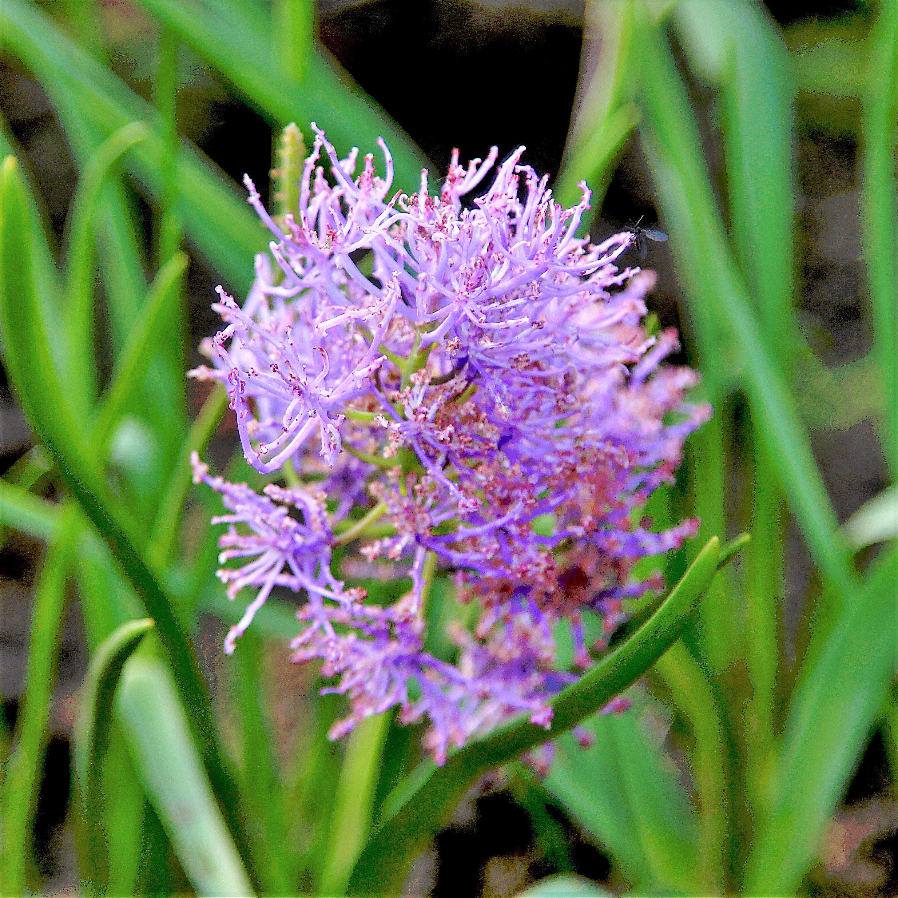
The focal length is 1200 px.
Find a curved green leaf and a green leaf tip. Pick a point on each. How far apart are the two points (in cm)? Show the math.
Curved green leaf: at (731, 303), depth ~ 18.2 cm
Green leaf tip: at (99, 736), depth ~ 15.3 cm
Offset across the image ~ 10.5 cm
Depth offset = 18.2 - 15.3 = 2.9 cm
Straight-line distance = sqrt(offset across the image**2 + depth offset**2) = sqrt(10.5**2 + 2.9**2) = 10.9 cm
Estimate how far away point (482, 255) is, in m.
0.125
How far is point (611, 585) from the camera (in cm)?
14.7
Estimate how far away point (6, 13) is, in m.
0.188
